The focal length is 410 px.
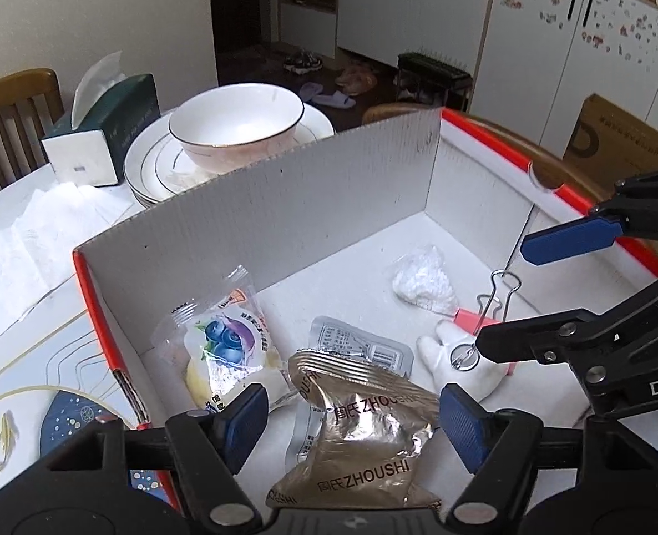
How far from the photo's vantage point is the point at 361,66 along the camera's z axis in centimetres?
235.0

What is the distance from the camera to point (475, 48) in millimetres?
1671

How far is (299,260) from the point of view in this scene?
12.51 inches

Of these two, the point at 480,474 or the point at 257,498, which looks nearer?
the point at 480,474

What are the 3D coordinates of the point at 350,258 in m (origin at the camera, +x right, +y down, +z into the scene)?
(0.017, -0.007, 0.336)

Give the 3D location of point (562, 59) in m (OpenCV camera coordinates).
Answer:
(0.944, -0.881, 1.365)

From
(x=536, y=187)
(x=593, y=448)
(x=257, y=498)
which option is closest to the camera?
(x=593, y=448)

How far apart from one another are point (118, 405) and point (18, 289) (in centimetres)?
17.6

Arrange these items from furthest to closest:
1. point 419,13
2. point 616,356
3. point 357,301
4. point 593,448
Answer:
1. point 419,13
2. point 357,301
3. point 616,356
4. point 593,448

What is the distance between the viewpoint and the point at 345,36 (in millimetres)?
2278

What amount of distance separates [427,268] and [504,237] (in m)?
0.069

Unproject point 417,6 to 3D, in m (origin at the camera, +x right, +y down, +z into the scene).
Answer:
(0.422, -1.333, 1.776)

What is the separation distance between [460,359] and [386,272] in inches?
4.10

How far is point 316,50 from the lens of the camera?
8.363 feet

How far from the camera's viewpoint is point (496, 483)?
2.55 inches

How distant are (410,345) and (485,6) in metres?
1.848

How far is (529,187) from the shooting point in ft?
0.856

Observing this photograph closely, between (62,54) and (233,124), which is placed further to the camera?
(62,54)

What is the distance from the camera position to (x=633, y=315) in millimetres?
110

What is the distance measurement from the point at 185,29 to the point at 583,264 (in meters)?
1.219

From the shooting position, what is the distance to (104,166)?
15.33 inches

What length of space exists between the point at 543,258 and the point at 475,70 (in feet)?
6.206

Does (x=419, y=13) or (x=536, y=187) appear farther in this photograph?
(x=419, y=13)
